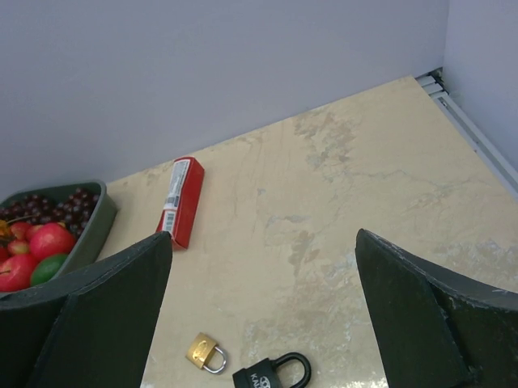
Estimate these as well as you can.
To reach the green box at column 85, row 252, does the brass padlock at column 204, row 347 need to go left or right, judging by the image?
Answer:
left
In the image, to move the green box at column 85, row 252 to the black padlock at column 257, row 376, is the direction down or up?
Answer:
down
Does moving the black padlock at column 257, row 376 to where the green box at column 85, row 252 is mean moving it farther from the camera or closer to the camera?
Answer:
farther
